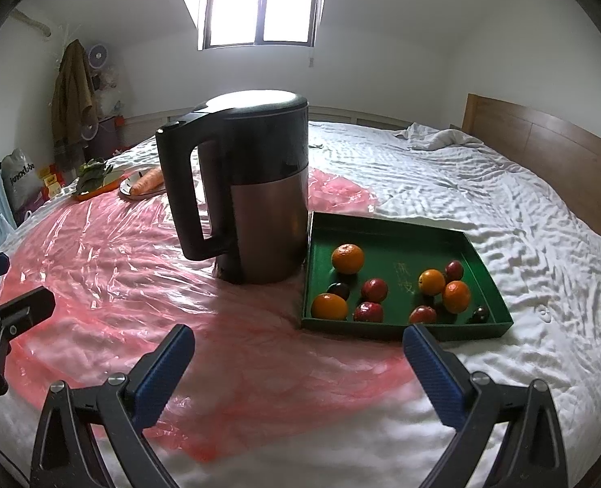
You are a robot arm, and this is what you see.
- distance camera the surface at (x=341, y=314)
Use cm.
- 25.6 cm
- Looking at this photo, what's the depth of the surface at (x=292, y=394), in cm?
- 18.0 cm
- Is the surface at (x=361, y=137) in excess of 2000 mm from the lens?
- no
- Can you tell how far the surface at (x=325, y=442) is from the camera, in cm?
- 14.3 cm
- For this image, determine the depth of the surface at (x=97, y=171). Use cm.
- 50.8 cm
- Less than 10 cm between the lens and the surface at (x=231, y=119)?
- no
